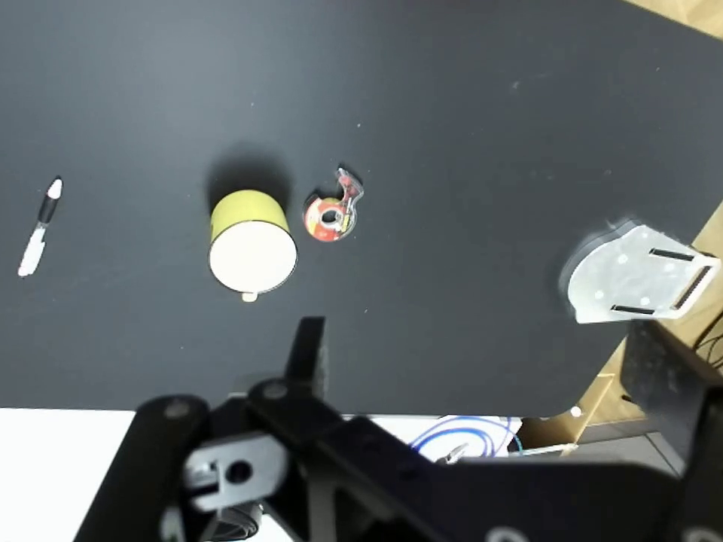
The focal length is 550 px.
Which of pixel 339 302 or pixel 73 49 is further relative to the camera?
pixel 339 302

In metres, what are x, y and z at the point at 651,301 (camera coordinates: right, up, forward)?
(0.498, -0.053, 0.939)

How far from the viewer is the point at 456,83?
25.11 inches

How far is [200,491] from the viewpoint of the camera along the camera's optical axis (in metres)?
0.111

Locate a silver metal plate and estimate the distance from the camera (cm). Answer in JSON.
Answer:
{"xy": [633, 278], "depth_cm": 88.8}

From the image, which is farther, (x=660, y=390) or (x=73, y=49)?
(x=73, y=49)

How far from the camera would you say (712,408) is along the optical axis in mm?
106

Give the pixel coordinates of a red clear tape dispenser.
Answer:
[334, 214]

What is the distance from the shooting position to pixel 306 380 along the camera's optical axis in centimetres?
12.4

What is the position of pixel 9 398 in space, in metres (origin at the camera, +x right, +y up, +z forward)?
(-0.465, -0.169, 0.742)

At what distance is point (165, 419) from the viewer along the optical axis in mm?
103

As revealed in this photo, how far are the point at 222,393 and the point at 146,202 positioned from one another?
13.12 inches

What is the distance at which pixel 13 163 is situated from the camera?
571 mm

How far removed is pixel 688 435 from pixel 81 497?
38.98 inches

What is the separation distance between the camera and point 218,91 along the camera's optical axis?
0.579m

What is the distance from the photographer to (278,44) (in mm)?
567

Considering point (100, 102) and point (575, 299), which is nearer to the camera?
point (100, 102)

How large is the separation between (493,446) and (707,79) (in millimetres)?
747

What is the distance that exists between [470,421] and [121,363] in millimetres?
626

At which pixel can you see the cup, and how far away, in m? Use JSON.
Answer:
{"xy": [243, 207], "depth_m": 0.611}
